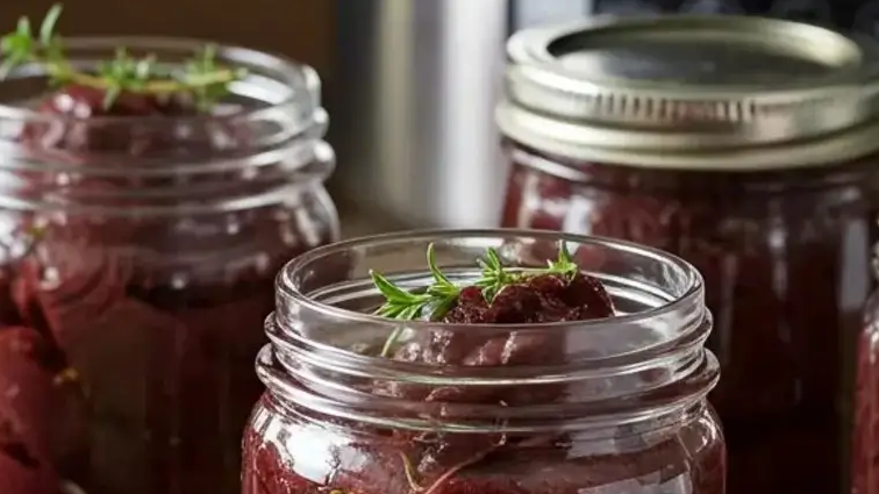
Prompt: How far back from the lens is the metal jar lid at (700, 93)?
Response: ~79.2 cm

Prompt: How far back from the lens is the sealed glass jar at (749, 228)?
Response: ~79.4 cm

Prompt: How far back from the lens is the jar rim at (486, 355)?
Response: ~67.6 cm

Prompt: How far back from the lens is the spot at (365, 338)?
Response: ~69.2 cm

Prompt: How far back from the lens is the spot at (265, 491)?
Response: ~70.1 cm

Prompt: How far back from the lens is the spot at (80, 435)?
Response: ~79.7 cm

